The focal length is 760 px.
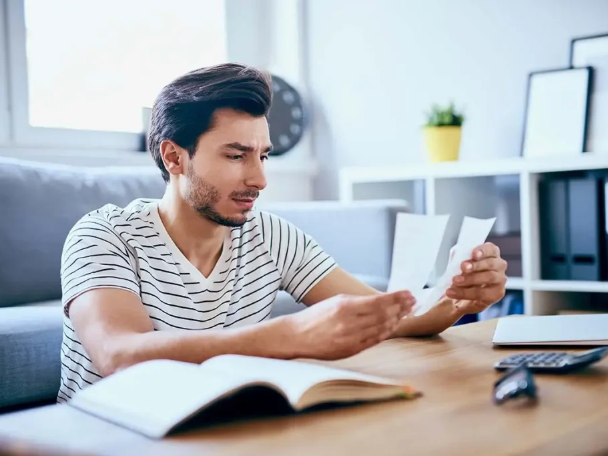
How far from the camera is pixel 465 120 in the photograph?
2.99 m

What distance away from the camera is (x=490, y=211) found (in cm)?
291

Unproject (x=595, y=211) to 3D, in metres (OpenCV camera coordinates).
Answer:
(0.91, -0.05, 2.36)

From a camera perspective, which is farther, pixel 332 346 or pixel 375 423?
pixel 332 346

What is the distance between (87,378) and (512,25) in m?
2.20

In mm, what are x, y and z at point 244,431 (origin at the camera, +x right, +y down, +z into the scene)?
(-56, 191, 712)

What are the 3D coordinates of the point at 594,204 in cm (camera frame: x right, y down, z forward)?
(90, -7, 236)

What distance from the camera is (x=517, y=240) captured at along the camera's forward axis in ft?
8.36

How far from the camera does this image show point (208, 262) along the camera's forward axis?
1.45m

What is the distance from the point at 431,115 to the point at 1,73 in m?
1.49

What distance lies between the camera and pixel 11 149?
2.47 meters

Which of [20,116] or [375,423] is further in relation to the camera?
[20,116]

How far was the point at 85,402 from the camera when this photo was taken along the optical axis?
0.80m

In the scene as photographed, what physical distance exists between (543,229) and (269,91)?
4.40 ft

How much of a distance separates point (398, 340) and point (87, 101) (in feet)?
6.25

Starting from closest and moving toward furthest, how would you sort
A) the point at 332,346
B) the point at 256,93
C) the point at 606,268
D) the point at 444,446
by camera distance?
the point at 444,446 → the point at 332,346 → the point at 256,93 → the point at 606,268

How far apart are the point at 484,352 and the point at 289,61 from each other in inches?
100

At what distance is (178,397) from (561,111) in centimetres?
228

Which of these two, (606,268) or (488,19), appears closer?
(606,268)

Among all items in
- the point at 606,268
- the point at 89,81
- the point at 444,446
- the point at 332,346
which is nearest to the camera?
the point at 444,446

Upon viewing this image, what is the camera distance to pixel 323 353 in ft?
3.07

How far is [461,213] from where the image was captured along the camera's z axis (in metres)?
2.82

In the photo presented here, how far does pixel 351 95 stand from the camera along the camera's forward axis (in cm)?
336
